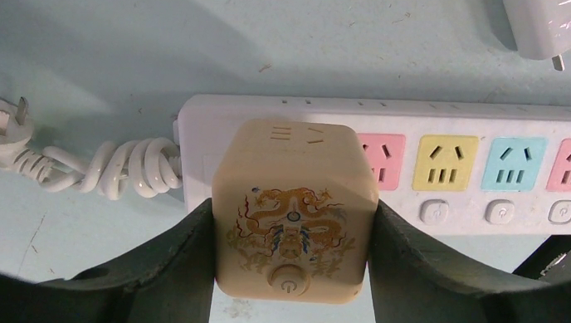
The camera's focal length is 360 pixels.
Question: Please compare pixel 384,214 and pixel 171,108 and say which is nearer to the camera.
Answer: Going with pixel 384,214.

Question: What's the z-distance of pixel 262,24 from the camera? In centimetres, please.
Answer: Roughly 19.3 cm.

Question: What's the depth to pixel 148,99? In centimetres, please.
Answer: 20.6 cm or so.

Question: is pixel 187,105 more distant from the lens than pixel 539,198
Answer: nope

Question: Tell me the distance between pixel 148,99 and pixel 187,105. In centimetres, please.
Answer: Best guess: 4.0 cm.

